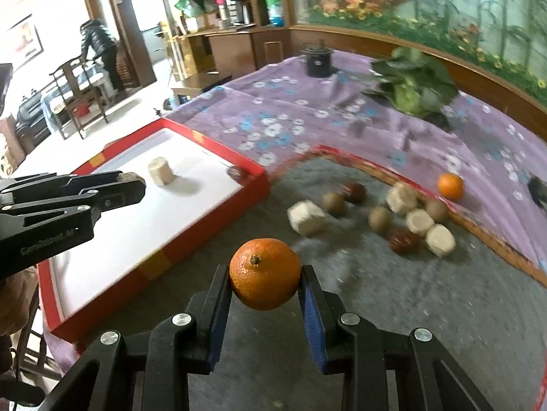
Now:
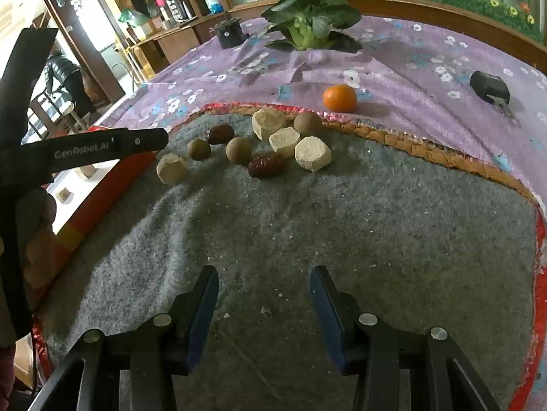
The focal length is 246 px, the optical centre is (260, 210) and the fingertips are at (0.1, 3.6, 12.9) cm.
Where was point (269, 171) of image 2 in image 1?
[408, 249]
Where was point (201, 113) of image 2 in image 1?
[318, 155]
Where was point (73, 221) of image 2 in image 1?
[168, 246]
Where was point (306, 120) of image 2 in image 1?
[441, 210]
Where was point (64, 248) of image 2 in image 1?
[144, 274]
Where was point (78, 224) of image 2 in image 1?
[172, 250]
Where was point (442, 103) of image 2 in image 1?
[511, 204]
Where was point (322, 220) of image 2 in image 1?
[445, 301]
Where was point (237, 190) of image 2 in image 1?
[377, 259]
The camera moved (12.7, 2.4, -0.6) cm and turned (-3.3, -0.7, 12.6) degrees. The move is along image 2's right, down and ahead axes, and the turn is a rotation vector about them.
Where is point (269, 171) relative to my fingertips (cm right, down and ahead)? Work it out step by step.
In image 1: (408, 249)
Lens distortion: too large to triangulate
Estimated depth ≈ 18.9 cm
Right of the camera = (x - centre x) * depth / focal length = (269 - 260) * 18.9 / 246 = 0.7 cm
Down from the camera = (y - centre y) * depth / focal length = (171 - 210) * 18.9 / 246 = -3.0 cm
Offset = (right, down, depth) - fingertips = (0.7, -3.0, 18.9) - (0.1, 3.6, 12.9) = (0.6, -6.6, 6.0) cm
Between the fingers? no
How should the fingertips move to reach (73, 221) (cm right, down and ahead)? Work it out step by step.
In image 1: (168, 246)
Lens distortion: too large to triangulate
Estimated depth ≈ 20.1 cm
Right of the camera ≈ -19.4 cm
Down from the camera ≈ 1.1 cm
Offset = (right, down, depth) - fingertips = (-19.4, 1.1, 20.1) - (0.1, 3.6, 12.9) = (-19.5, -2.5, 7.2) cm
Between the fingers? no
